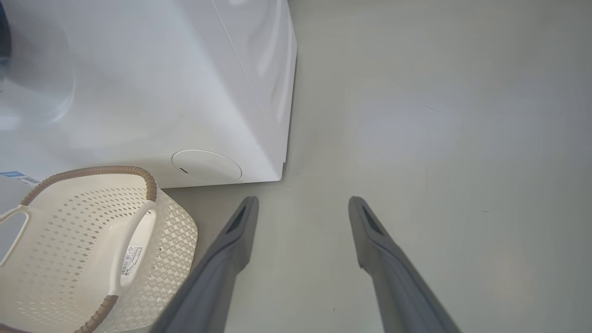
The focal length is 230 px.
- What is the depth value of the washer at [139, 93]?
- 0.232 m
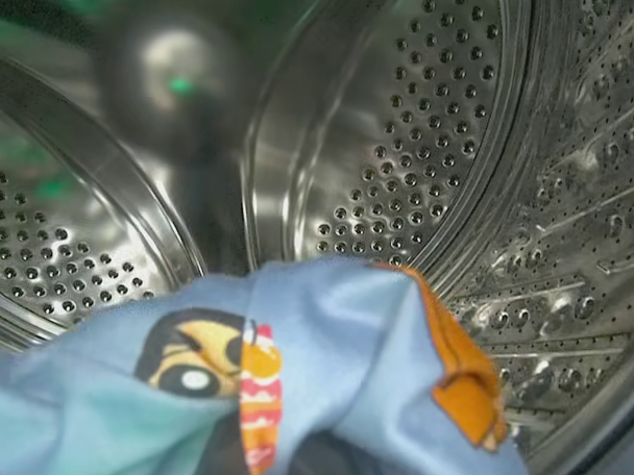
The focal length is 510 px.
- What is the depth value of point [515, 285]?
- 0.361 m
